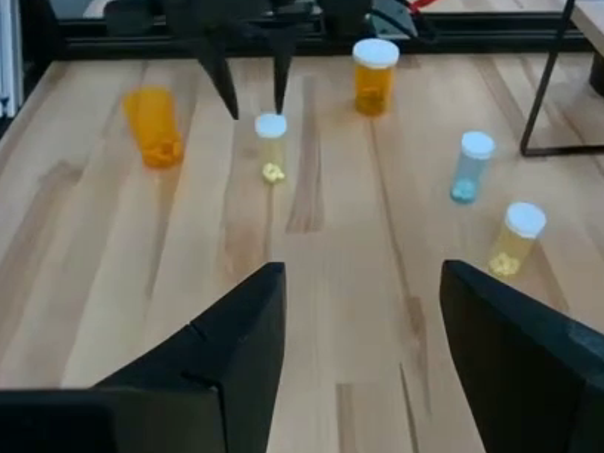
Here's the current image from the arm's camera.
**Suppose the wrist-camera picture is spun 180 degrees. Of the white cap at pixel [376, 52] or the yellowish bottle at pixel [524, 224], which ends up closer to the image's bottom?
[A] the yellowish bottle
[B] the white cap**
[B] the white cap

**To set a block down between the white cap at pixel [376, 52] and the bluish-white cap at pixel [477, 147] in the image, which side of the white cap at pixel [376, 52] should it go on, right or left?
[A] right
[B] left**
[A] right

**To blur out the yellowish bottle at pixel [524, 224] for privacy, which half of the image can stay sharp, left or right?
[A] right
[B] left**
[B] left

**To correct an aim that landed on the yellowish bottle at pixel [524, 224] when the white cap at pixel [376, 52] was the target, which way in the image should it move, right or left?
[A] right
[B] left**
[B] left

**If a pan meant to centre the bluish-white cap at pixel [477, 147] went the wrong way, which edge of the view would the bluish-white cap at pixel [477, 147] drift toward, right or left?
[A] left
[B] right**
[B] right

